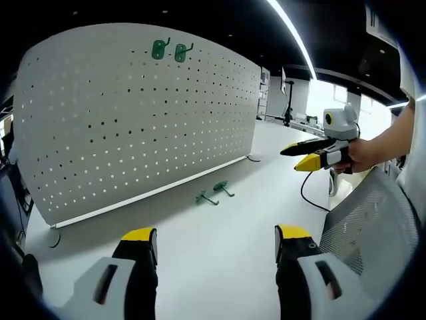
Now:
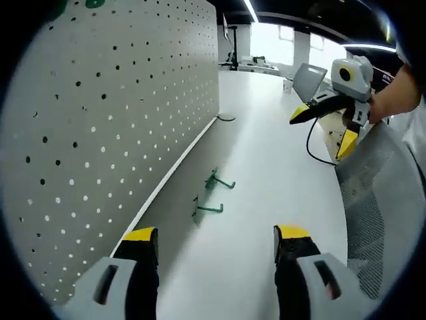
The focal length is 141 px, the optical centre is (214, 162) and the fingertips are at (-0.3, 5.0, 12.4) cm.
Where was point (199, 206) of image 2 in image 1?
[203, 195]
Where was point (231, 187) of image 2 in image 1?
[230, 195]
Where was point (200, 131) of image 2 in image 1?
[225, 161]
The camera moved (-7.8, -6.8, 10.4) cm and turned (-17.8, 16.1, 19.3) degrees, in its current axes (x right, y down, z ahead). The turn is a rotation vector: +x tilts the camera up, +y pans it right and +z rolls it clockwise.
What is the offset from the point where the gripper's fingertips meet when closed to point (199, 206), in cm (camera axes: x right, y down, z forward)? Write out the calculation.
Match in image 1: (203, 195)
Lens distortion: small
Corrected for the turn = (203, 195) rotated by (17.8, -16.1, -19.3) degrees = (167, 160)
Disparity in y = 160 − 206 = -46 px
Pixels from centre = 160 − 162 = -2 px
Depth = (focal length × move down − pixels from centre × move ahead) / disparity = (141 × (-6.8) − (-2) × 10.4) / (-46) = (-958.8 − (-20.8)) / (-46) = -938 / (-46) = 20.4 cm
Right of the camera ≈ -2.3 cm
Down from the camera ≈ 6.5 cm
Offset = (right, down, depth) − fingertips = (-2.3, 6.5, 20.4) − (-0.3, 5.0, 12.4) = (-2.0, 1.5, 8.0) cm
Is that point where the fingertips would close? no
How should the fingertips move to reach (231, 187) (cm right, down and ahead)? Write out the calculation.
Match in image 1: (230, 195)
Lens distortion: small
Corrected for the turn = (230, 195) rotated by (17.8, -16.1, -19.3) degrees = (193, 151)
Disparity in x = 193 − 231 = -38 px
Pixels from centre = 193 − 214 = -21 px
Depth = (focal length × move right − pixels from centre × move ahead) / disparity = (141 × (-7.8) − (-21) × 10.4) / (-38) = (-1099.8 − (-218.4)) / (-38) = -881.4 / (-38) = 23.2 cm
Right of the camera = (x − centre x) × depth / focal length = (231 − 214) × 23.2 / 141 = 2.8 cm
Down from the camera = (y − centre y) × depth / focal length = (187 − 162) × 23.2 / 141 = 4.1 cm
Offset = (right, down, depth) − fingertips = (2.8, 4.1, 23.2) − (-0.3, 5.0, 12.4) = (3.1, -0.9, 10.8) cm
Is that point where the fingertips would close? no
